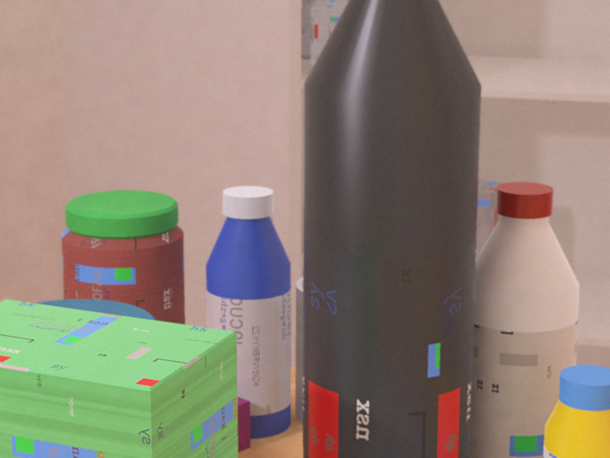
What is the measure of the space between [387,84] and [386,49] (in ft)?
0.057

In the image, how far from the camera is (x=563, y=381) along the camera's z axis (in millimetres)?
734

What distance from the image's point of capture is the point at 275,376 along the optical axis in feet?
2.940

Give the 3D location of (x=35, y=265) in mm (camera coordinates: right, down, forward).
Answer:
(-600, 81, 3319)

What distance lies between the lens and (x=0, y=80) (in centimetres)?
318.5

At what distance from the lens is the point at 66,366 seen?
50.6 cm

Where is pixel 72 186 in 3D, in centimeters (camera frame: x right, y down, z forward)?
(-27.1, -4.9, 174.2)

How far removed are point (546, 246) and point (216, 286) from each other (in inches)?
8.23

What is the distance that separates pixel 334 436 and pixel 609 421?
0.136 meters

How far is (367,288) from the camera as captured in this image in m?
0.723

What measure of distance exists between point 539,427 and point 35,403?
358 mm

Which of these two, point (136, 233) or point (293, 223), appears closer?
point (136, 233)

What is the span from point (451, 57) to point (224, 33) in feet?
2.440

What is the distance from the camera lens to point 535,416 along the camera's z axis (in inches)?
30.94

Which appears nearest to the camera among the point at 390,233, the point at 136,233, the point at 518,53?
the point at 390,233

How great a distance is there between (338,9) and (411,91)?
3.253 ft

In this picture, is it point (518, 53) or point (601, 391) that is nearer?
point (601, 391)

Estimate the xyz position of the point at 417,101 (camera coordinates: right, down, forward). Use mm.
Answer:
(53, -60, 700)

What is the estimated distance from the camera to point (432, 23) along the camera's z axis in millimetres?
713

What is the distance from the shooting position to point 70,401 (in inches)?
19.65

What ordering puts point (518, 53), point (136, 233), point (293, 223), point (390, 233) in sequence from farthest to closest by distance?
point (518, 53), point (293, 223), point (136, 233), point (390, 233)

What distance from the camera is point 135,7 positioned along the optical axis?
156.5 centimetres
